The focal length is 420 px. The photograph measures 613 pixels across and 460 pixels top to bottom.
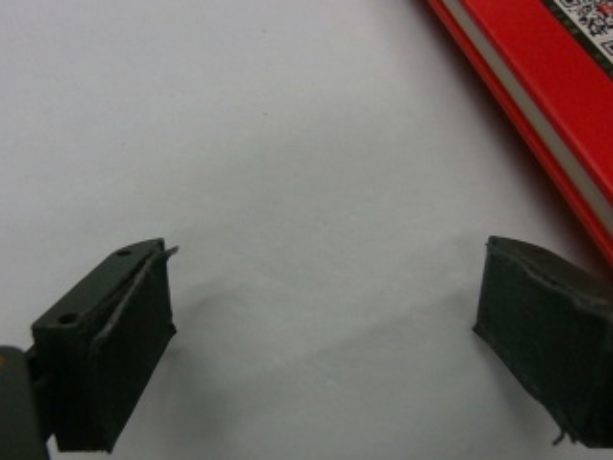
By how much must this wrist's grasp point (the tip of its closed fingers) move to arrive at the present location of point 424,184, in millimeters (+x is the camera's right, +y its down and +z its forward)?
(28, -20, 12)

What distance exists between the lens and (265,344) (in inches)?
4.09

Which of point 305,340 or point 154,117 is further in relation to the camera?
point 154,117

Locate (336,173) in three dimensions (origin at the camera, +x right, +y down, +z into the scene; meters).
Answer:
(0.009, -0.017, 0.126)

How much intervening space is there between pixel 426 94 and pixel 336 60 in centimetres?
3.4

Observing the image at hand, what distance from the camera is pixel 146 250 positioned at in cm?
8.6

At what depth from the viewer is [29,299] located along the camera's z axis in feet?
0.354

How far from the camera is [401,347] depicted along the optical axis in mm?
104

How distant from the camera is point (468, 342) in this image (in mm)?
105

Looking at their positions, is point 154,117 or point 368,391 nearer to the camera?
point 368,391

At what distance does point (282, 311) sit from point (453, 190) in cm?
6.1

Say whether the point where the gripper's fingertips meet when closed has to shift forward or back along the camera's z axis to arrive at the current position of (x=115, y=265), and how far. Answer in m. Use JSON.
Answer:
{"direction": "back", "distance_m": 0.033}

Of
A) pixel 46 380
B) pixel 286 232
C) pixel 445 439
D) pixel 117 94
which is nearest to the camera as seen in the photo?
pixel 46 380

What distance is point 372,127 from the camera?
0.439 ft

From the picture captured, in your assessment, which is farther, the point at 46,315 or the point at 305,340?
the point at 305,340

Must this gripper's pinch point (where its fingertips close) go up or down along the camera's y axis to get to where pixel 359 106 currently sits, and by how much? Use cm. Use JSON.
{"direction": "up", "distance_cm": 4.7}

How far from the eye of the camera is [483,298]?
3.54 inches

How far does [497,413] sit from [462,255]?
0.039 metres

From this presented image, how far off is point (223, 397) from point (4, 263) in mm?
73

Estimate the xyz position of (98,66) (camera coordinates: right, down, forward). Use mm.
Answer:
(-75, -59, 146)

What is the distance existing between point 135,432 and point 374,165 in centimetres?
9.6

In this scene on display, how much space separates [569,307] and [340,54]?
4.53 inches

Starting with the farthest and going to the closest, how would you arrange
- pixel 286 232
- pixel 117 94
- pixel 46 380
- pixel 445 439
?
pixel 117 94, pixel 286 232, pixel 445 439, pixel 46 380

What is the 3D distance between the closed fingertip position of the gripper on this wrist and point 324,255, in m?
0.002

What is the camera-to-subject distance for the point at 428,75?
14.4 centimetres

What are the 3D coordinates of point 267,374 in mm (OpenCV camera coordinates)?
(-10, 35, 101)

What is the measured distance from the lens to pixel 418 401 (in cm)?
9.8
